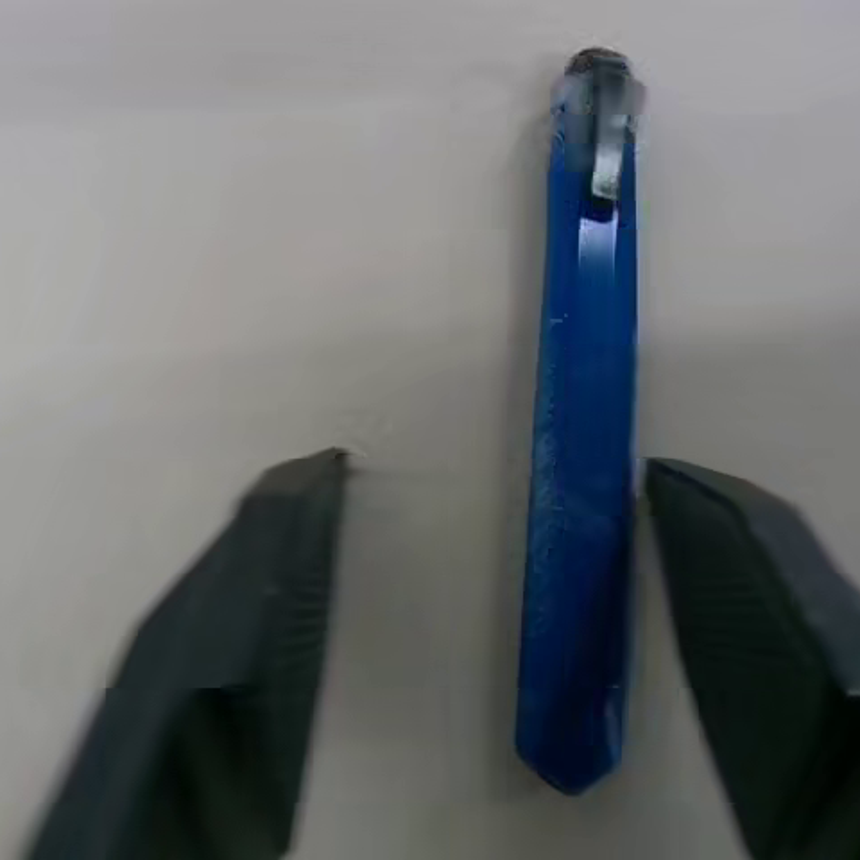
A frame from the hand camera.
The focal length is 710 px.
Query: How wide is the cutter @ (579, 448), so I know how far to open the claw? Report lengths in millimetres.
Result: 14 mm
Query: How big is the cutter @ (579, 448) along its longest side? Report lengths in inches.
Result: 4.2 in
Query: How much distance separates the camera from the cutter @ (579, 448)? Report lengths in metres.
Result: 0.095 m
